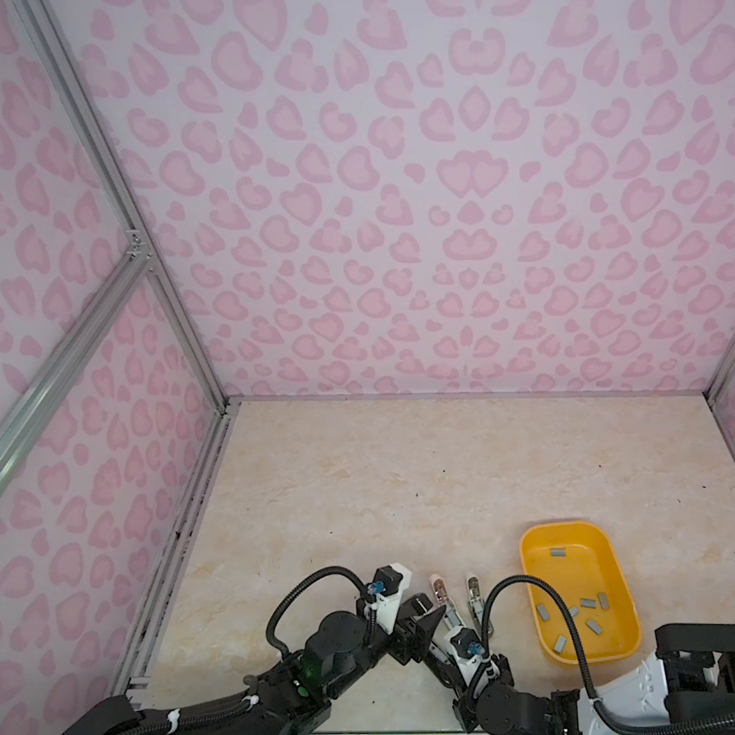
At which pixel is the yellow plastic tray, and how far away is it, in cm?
(579, 560), 96.2 cm
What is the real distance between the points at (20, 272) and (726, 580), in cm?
121.4
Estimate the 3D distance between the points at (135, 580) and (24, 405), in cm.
41.3
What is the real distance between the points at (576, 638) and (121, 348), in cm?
88.5
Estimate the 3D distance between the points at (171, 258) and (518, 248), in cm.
66.7
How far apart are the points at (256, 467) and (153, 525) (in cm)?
22.3
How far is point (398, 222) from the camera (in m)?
0.952
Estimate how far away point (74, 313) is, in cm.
79.9
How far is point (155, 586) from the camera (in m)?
0.987
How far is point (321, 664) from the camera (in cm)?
61.3
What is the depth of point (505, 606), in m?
0.904
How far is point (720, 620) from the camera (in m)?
0.894
